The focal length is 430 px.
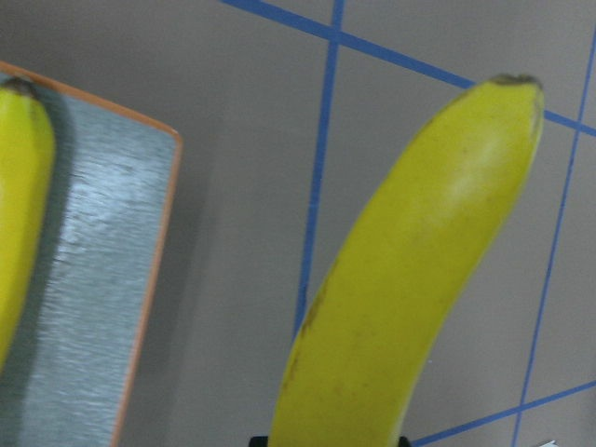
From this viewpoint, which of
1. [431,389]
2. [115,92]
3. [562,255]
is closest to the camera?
[115,92]

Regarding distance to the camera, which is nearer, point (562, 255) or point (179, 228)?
point (179, 228)

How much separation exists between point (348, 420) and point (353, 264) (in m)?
0.04

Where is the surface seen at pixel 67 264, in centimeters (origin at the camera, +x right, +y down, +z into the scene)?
(-11.6, 2.0, 21.7)

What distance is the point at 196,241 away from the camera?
0.30m

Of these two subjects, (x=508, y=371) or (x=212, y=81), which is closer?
(x=212, y=81)

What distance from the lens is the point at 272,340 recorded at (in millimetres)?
343

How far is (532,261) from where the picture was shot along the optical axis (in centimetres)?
51.6

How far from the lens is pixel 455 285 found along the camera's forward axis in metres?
0.11

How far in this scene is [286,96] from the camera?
0.32m

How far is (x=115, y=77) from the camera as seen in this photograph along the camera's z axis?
261 millimetres

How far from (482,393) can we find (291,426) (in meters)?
0.46

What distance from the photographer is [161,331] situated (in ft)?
0.98

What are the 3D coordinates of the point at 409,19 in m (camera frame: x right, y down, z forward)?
(0.095, -0.177, 0.370)

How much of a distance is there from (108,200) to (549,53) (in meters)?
0.49

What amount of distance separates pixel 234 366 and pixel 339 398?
23.6 cm

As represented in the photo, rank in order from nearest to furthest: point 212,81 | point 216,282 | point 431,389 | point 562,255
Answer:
point 212,81 < point 216,282 < point 431,389 < point 562,255

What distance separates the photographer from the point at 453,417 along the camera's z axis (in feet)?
1.56

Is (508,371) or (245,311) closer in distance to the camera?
(245,311)

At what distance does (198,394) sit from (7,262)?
0.571 ft

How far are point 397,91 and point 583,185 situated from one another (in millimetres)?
341

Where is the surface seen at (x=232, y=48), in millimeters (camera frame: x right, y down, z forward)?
(-45, -120, 295)

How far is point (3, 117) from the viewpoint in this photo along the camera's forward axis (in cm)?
18.6
